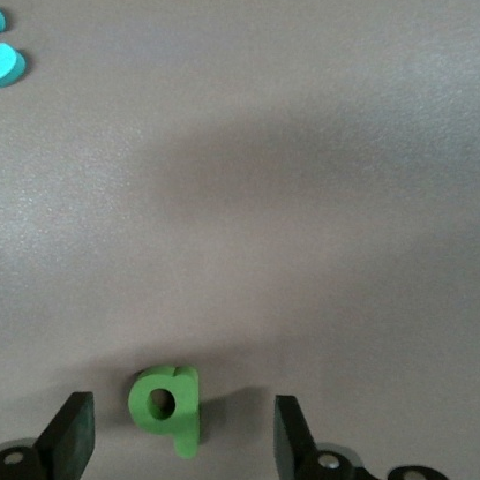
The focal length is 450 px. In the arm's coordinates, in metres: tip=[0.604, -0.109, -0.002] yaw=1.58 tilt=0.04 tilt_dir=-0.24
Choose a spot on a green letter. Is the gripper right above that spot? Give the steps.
Green letter: at (164, 404)
Spot straight below the gripper: (183, 426)
Gap right in the image: about -0.007 m
Gap up in the image: about 0.007 m
Image right, in the arm's axes = (cos(yaw), sin(yaw)) = (cos(1.58), sin(1.58)) = (-0.009, 1.000)
Image up, in the arm's axes = (-sin(yaw), cos(yaw)) = (-1.000, -0.009)
Move = gap right * image right + gap up * image up = -0.007 * (-0.009, 1.000) + 0.007 * (-1.000, -0.009) = (-0.007, -0.007) m
Target = tip + move = (0.604, -0.109) + (-0.007, -0.007) = (0.597, -0.116) m
Length of the move = sqrt((-0.007)^2 + (-0.007)^2) = 0.010 m
Lined up (within 0.02 m)? 0.010 < 0.02, so yes
